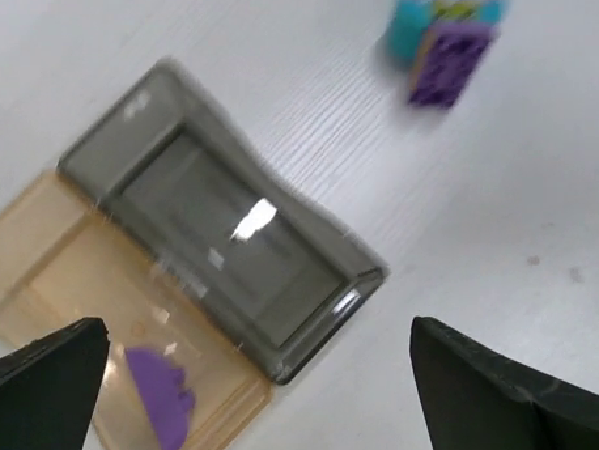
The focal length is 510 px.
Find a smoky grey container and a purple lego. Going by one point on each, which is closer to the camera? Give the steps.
Smoky grey container: pixel (219, 213), depth ≈ 31.8 cm
Purple lego: pixel (160, 397), depth ≈ 27.5 cm
Comparison: 27.5 < 31.8
Closer to the camera: purple lego
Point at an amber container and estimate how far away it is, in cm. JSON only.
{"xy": [22, 266], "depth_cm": 30.2}
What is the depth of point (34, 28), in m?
0.326
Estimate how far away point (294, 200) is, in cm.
31.9
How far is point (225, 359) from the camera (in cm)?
31.1
